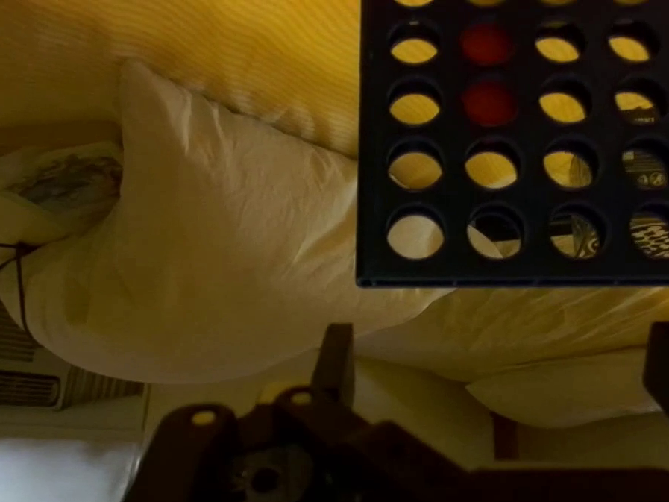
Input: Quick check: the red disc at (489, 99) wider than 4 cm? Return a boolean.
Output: false
